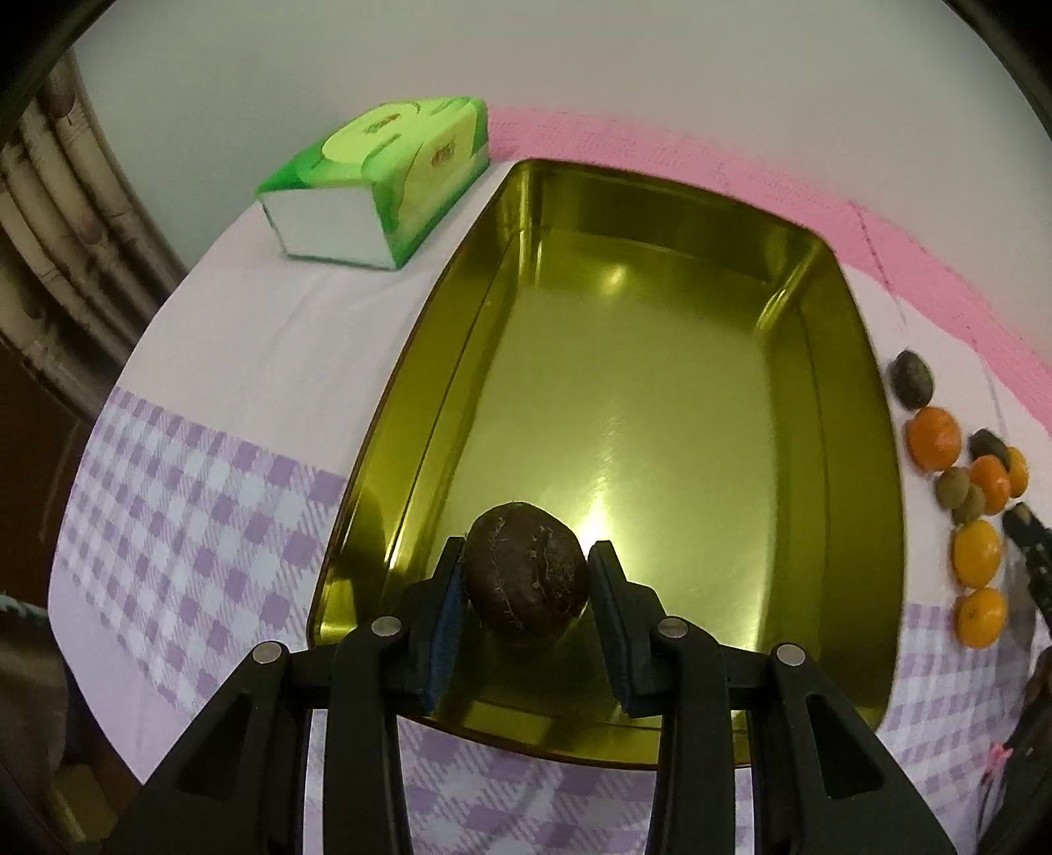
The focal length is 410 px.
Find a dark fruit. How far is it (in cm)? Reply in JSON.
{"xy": [524, 562], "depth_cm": 10.3}
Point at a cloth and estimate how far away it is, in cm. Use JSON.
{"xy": [224, 443], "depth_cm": 15.6}
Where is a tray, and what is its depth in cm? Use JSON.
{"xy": [648, 360], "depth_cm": 17.3}
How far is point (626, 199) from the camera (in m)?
0.181
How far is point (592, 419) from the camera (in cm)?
16.1
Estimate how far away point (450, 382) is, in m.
0.160
